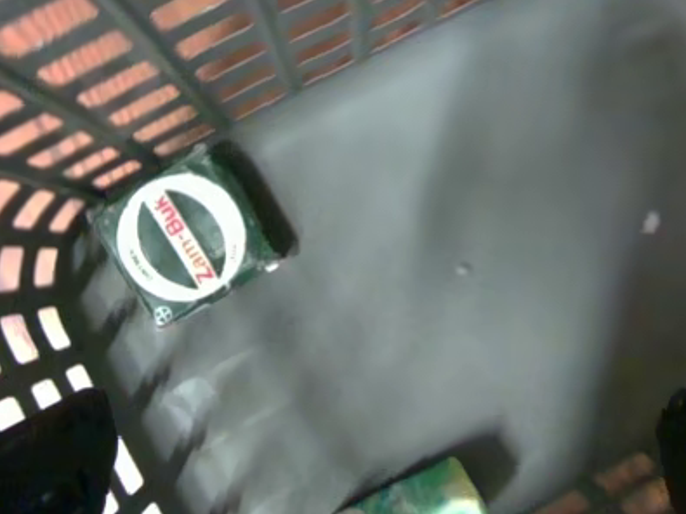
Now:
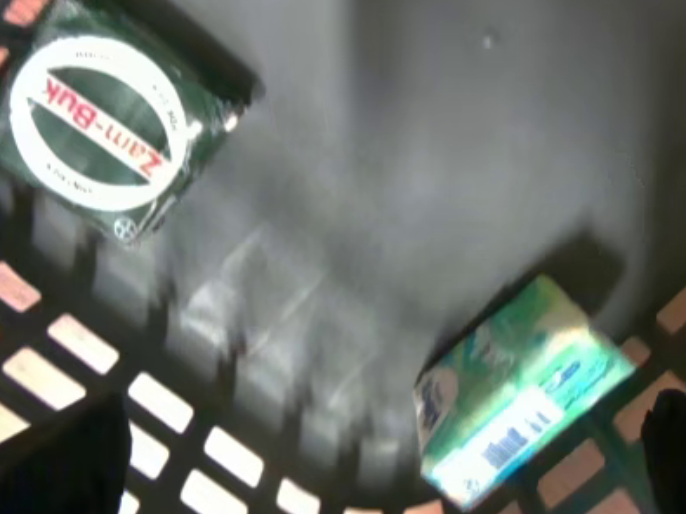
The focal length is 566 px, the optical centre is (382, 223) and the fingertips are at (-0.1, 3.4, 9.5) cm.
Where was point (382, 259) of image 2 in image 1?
[337, 403]
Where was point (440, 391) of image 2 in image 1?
out of view
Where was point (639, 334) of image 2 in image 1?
out of view
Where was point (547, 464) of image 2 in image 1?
out of view
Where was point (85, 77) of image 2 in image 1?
[187, 202]
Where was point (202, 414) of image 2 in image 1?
[148, 487]
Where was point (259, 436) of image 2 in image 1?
out of view
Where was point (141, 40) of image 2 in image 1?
[235, 192]
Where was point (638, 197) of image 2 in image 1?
[541, 419]
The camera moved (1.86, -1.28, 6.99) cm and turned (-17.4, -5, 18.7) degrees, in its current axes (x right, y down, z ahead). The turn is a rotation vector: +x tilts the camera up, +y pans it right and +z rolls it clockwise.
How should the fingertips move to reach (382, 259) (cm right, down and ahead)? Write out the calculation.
Match in image 1: (337, 403)
Lens distortion: small
Without the rotation = (337, 403) rotated by (17.4, 5, -18.7) degrees = (417, 225)
Disparity in x = 417 − 382 = 35 px
Pixels from centre = 417 − 382 = 35 px
Depth = (focal length × move right − pixels from centre × move ahead) / disparity = (566 × 1.86 − 35 × 6.99) / 35 = (1052.76 − 244.65) / 35 = 808.11 / 35 = 23.1 cm
Right of the camera = (x − centre x) × depth / focal length = (382 − 382) × 23.1 / 566 = 0.0 cm
Down from the camera = (y − centre y) × depth / focal length = (259 − 223) × 23.1 / 566 = 1.5 cm
Offset = (right, down, depth) − fingertips = (0.0, 1.5, 23.1) − (-0.1, 3.4, 9.5) = (0.1, -1.9, 13.6) cm
Is that point where the fingertips would close? no
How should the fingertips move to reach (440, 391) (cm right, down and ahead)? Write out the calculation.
Match in image 1: out of view, so can't triangulate
Depth ≈ 21.6 cm
Right of the camera = (x − centre x) × depth / focal length = (440 − 382) × 21.6 / 566 = 2.2 cm
Down from the camera = (y − centre y) × depth / focal length = (391 − 223) × 21.6 / 566 = 6.4 cm
Offset = (right, down, depth) − fingertips = (2.2, 6.4, 21.6) − (-0.1, 3.4, 9.5) = (2.3, 3.0, 12.1) cm
Is that point where the fingertips would close? no
